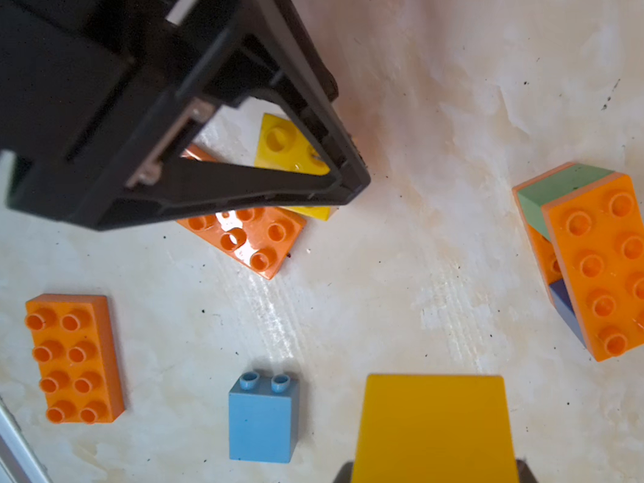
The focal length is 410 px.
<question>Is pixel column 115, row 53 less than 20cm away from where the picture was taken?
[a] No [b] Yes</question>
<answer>[b]</answer>
